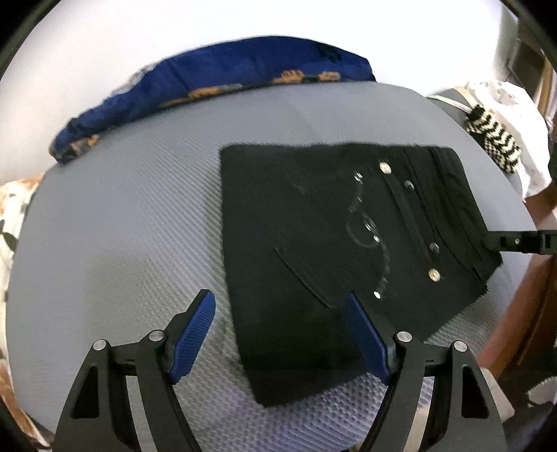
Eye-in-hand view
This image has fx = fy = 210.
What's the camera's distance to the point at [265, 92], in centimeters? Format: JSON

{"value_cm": 36.7}

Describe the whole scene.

A dark garment that looks like folded pants is spread on a grey tabletop, with a dark blue patterned cloth along the far edge. Black gripper fingers come in from the bottom, and another black gripper part reaches in from the right. Some black-and-white patterned fabric and other pale material can be seen around the edges of the table.

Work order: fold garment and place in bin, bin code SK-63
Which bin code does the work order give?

The bin code is SK-63.

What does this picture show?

A dark, folded garment lies on a grey surface, with black gripper fingers reaching in around it.

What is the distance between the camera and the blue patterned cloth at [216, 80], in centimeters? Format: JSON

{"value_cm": 32.3}

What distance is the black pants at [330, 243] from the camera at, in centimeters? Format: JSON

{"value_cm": 15.8}

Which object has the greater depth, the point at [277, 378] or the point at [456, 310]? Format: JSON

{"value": "point at [456, 310]"}

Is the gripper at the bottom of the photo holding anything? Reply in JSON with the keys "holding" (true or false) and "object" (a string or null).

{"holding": false, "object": null}

